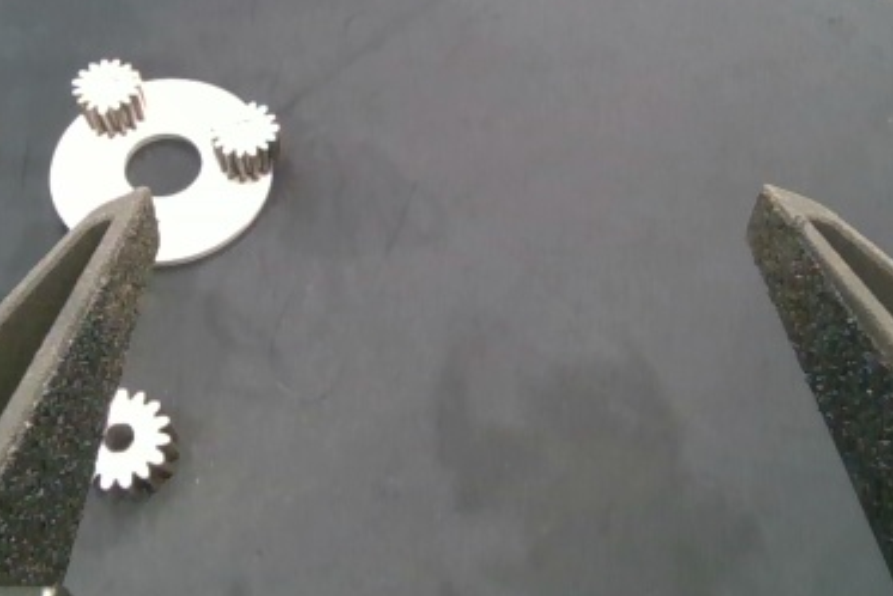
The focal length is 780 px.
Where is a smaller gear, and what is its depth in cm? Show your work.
Pixel: (245, 140)
Opposite edges: (220, 163), (278, 125)
Span in pixels = √((278 - 220)² + (163 - 125)²) = 69 px
Real span ≈ 4.2 cm
Depth = focal length × real span / span in pixels = 780 × 4.2 / 69 = 47.5 cm
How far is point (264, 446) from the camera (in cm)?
42.3
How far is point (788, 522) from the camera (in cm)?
41.8
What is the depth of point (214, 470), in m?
0.42
